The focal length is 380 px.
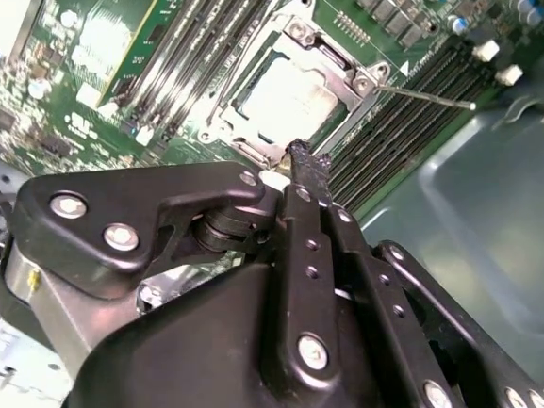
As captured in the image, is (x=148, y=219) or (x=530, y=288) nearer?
(x=148, y=219)

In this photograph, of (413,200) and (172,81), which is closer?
(172,81)

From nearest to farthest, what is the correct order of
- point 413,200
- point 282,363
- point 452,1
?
point 282,363 < point 452,1 < point 413,200

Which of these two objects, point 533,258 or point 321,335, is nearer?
point 321,335

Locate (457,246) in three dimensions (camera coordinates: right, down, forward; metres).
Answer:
(0.092, 0.021, 0.184)

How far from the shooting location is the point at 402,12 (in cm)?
18.4

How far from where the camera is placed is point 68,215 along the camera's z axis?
0.068 m

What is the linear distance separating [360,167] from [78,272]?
196 mm

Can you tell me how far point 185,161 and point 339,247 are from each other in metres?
0.155

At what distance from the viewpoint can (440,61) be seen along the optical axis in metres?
0.201

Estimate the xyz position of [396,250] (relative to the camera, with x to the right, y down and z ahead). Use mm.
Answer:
(40, 15, 120)

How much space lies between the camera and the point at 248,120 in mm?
216

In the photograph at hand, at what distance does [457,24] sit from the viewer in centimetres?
18.6

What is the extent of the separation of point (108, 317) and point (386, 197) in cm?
21.2

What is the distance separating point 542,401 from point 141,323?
0.288 feet

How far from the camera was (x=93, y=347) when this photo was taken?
0.063m

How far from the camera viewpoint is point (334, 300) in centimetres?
7.8

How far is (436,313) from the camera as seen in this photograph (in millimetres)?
101

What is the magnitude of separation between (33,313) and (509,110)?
0.229 m

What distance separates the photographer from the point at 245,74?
205mm

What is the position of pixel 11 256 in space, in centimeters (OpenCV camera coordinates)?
(-5.1, 1.0, 7.3)

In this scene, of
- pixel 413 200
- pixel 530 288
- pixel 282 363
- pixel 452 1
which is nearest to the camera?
pixel 282 363

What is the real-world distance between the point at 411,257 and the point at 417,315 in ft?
0.070
